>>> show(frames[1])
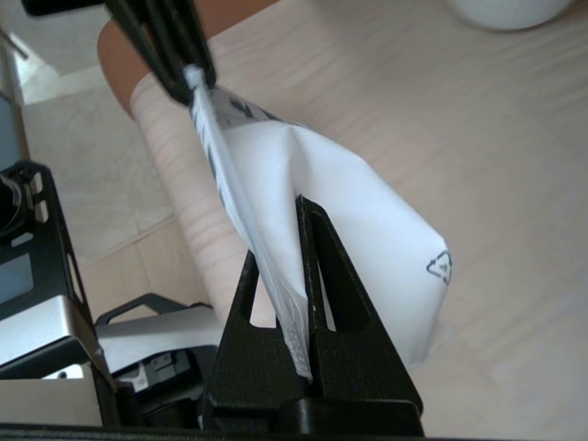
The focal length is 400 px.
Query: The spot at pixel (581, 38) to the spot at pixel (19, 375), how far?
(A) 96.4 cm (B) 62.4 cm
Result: B
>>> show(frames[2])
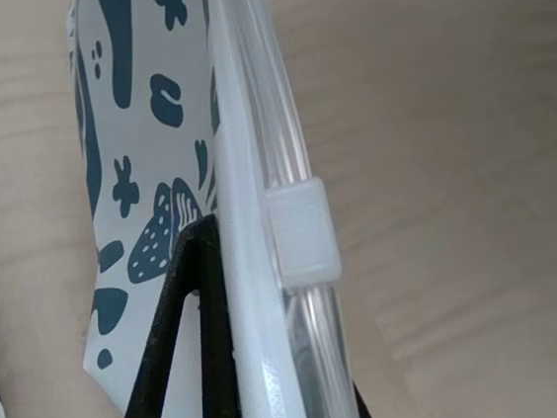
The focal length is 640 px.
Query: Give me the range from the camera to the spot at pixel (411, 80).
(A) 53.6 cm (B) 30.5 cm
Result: B
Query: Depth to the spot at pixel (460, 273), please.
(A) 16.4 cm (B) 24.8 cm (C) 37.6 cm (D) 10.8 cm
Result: B
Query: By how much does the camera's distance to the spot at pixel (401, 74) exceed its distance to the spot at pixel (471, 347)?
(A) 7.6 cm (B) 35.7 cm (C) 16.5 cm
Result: A
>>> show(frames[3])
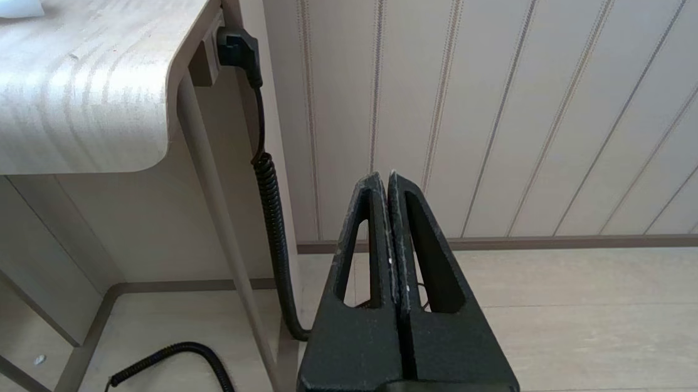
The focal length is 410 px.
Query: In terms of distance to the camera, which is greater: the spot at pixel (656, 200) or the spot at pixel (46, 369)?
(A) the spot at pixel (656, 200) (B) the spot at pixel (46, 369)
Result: A
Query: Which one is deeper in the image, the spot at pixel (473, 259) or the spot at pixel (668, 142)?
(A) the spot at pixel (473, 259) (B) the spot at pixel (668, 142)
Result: A
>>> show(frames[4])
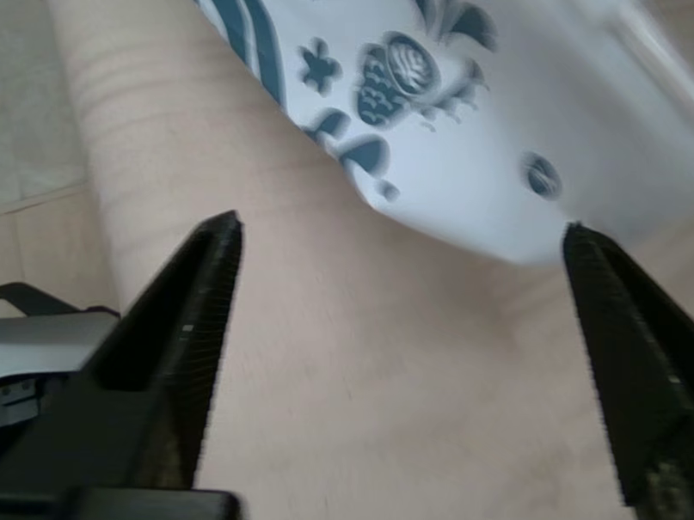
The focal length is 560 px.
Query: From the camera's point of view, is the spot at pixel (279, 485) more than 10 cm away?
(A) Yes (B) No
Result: A
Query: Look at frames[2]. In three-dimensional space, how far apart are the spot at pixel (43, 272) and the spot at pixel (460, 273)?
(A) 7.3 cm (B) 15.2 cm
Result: B
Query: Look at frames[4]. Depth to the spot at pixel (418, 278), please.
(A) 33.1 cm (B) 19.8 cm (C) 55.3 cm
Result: B
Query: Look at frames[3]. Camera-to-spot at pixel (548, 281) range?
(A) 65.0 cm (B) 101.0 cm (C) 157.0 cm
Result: B
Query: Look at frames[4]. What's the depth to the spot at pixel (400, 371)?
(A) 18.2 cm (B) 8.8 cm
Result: A
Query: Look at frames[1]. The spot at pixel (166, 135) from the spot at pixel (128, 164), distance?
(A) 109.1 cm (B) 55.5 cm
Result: A
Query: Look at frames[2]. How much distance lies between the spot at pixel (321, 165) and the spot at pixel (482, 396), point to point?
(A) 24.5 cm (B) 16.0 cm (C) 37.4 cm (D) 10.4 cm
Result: D
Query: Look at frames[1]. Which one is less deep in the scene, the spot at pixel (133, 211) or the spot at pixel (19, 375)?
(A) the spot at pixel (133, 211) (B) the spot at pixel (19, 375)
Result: B
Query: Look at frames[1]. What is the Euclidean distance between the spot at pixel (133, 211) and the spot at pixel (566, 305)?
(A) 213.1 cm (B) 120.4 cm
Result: B
